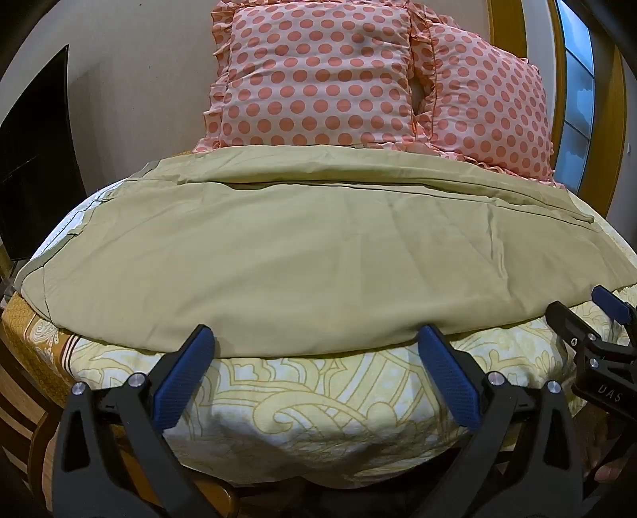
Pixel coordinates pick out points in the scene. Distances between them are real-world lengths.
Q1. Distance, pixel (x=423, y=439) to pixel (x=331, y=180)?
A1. 256 mm.

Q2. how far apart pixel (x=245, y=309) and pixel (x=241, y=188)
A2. 180 mm.

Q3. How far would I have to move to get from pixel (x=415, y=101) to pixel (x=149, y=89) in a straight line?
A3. 731 mm.

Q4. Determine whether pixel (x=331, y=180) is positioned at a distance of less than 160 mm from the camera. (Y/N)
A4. N.

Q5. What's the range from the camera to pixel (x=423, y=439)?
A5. 78 mm.

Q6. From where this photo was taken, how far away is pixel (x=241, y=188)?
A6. 259 mm.

